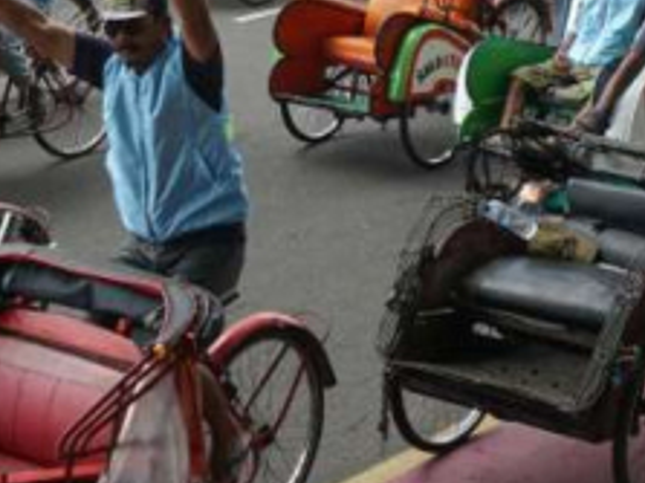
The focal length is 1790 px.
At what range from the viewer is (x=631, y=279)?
611 cm

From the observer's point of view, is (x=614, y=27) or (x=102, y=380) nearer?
(x=102, y=380)

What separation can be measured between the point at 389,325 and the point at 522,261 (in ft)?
1.96

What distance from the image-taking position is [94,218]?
10.4 m

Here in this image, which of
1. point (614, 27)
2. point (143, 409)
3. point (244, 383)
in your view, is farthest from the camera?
point (614, 27)

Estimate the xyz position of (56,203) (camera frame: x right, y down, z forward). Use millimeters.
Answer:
(-1557, -226, 10746)

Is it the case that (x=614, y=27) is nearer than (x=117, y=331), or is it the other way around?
(x=117, y=331)

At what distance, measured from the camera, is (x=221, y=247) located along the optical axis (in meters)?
6.58

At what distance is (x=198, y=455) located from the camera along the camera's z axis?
5619 mm

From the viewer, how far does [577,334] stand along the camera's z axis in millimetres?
6403

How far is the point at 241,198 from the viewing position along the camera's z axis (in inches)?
261

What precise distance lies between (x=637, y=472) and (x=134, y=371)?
2194mm

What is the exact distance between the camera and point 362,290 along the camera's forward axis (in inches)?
358

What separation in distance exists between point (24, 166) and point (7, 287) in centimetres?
590

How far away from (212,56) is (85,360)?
56.0 inches

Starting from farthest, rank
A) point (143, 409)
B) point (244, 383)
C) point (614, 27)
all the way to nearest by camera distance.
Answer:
point (614, 27) → point (244, 383) → point (143, 409)

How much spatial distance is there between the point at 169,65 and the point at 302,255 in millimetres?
3394

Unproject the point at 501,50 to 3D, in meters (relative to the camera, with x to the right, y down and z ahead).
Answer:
(0.97, -1.04, 9.69)

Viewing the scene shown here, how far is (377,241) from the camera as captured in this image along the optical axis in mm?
9850

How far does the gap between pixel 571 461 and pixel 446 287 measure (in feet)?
3.26

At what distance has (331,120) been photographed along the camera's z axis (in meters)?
12.1

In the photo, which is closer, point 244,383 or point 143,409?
point 143,409

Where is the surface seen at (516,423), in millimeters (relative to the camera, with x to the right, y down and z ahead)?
(741, 697, 6847)
